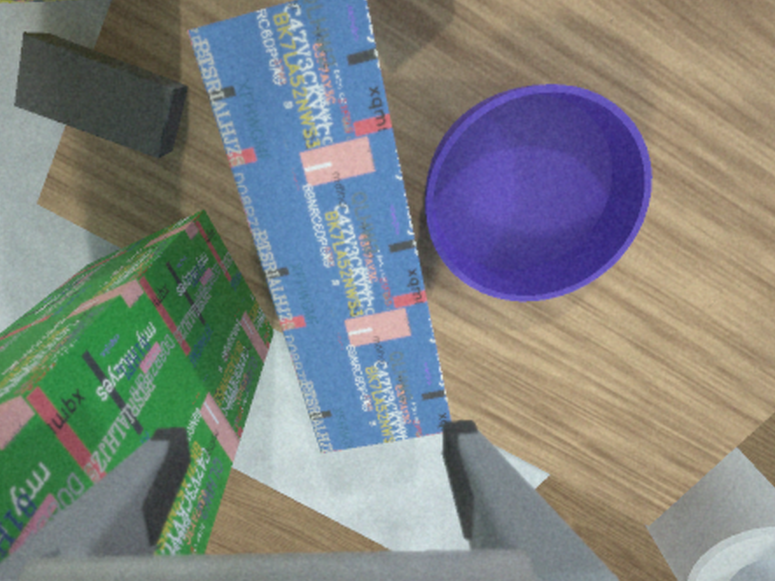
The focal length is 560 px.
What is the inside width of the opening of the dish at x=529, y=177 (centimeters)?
approximately 9.5 centimeters
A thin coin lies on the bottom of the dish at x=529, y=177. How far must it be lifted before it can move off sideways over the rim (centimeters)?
approximately 2.8 centimeters
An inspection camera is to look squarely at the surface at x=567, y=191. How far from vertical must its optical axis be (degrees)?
approximately 0 deg
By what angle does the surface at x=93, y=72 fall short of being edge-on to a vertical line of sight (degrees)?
approximately 89 deg
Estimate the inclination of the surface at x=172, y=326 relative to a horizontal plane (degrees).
approximately 90 deg
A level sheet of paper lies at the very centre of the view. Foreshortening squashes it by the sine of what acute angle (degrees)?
approximately 66 deg
